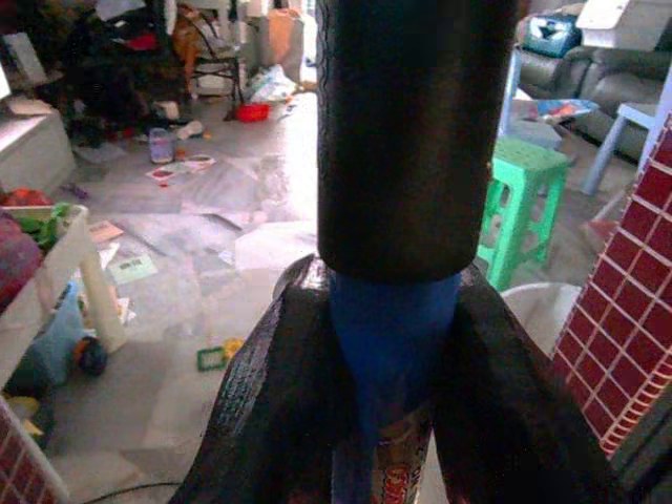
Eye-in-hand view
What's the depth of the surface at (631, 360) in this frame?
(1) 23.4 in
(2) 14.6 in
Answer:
(1) 23.4 in
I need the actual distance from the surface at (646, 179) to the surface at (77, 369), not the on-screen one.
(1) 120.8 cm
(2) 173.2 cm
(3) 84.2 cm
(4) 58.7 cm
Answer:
(1) 120.8 cm
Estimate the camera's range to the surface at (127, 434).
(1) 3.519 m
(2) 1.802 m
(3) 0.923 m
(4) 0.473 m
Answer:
(3) 0.923 m
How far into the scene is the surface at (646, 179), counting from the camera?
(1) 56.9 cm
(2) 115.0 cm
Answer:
(1) 56.9 cm
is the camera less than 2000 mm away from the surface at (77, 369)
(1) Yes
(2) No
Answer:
(1) Yes
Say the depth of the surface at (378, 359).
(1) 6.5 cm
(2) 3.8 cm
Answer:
(1) 6.5 cm
